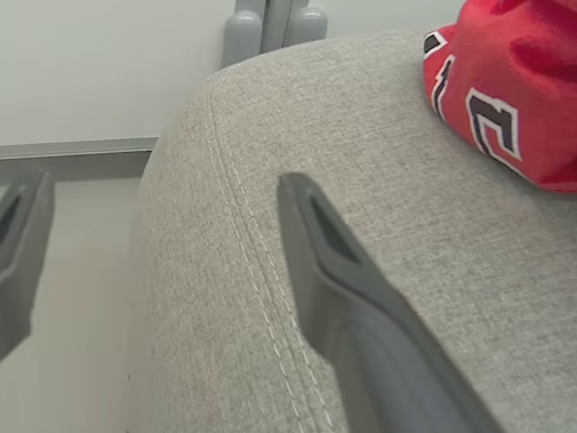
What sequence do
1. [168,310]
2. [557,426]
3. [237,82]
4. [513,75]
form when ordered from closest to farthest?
1. [557,426]
2. [513,75]
3. [168,310]
4. [237,82]

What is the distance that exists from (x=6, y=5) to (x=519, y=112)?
1.567 feet

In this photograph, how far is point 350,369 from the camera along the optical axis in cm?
8.0

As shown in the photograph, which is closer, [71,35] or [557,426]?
[557,426]

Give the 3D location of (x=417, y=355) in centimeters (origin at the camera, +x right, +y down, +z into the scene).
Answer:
(1.5, 1.7, 7.5)

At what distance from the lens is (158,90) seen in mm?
607

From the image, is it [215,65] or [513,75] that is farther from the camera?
[215,65]

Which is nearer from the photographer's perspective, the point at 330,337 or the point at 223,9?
the point at 330,337

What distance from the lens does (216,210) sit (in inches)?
9.69

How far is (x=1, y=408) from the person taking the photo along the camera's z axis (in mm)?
475

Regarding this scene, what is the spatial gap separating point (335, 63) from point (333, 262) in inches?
8.89

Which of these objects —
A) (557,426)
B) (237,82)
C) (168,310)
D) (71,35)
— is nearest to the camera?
(557,426)

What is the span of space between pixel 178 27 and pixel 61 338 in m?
0.345

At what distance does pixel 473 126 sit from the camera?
0.749ft

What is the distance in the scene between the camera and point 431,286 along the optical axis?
0.637 ft

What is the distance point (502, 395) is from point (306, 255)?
0.105 meters

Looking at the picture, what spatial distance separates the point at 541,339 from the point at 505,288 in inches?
0.72

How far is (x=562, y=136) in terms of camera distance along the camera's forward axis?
201mm

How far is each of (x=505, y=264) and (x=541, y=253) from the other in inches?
0.49

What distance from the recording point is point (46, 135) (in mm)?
602

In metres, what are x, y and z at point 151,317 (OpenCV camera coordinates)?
(-0.066, 0.049, 0.266)

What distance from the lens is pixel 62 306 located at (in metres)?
0.565

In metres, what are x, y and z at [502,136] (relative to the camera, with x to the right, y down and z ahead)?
(0.073, -0.029, 0.218)
